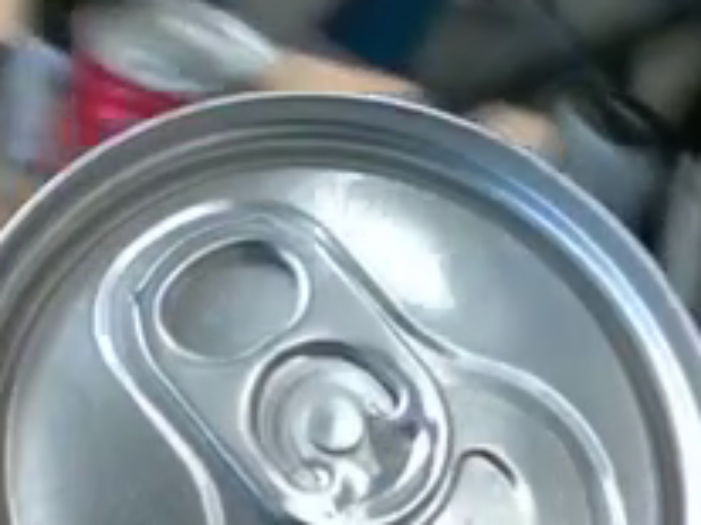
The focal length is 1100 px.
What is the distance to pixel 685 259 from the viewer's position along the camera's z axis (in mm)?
688

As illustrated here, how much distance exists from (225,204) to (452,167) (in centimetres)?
1.8

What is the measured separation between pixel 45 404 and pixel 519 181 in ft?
0.13

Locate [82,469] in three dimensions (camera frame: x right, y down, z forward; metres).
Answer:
(-0.018, 0.014, 0.074)

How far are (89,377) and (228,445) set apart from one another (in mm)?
11

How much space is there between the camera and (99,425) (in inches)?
2.96

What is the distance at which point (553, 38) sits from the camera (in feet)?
2.14

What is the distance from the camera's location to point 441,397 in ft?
0.26

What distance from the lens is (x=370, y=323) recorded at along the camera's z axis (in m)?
0.08

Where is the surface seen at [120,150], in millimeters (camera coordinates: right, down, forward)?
(-18, -9, 82)

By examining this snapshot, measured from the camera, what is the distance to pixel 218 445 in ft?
0.25

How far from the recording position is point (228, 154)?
0.08 metres

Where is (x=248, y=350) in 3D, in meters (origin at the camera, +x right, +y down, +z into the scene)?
(-0.008, 0.006, 0.079)

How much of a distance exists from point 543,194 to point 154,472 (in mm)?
36

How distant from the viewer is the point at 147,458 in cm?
7.4

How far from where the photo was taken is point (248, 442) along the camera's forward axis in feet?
0.25

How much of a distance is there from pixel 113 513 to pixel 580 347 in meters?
0.04
